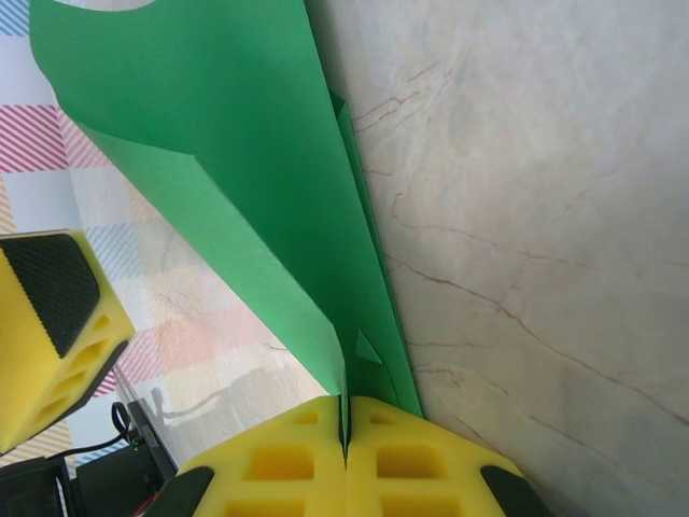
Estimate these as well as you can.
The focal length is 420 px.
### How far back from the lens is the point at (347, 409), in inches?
~3.1 in.

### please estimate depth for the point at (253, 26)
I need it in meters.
~0.085 m.

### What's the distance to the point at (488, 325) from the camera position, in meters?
~0.064 m.

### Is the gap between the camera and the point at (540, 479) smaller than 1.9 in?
No.

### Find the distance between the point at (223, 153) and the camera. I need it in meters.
~0.097 m.

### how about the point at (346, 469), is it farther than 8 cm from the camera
No.

